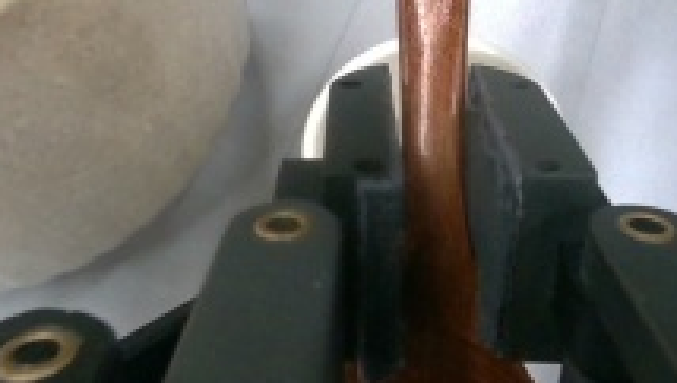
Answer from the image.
Depth reading at point [175, 52]?
approximately 18.5 cm
How far off is point [552, 343] from whoever took this picture?
approximately 9.4 cm
How far is point [336, 140] away from point [438, 327]?
approximately 3.3 cm
From where this photo was taken, how far away is point [336, 140]?
approximately 10.3 cm
Camera-to-point [26, 188] range?
approximately 17.4 cm
At what distance from the camera does point [270, 318] appear?
approximately 6.8 cm
Which one is closer to the lens, point [264, 55] or point [438, 327], in this image?
point [438, 327]
What's the 3D distance point [26, 188] to point [270, 318]?
approximately 12.7 cm
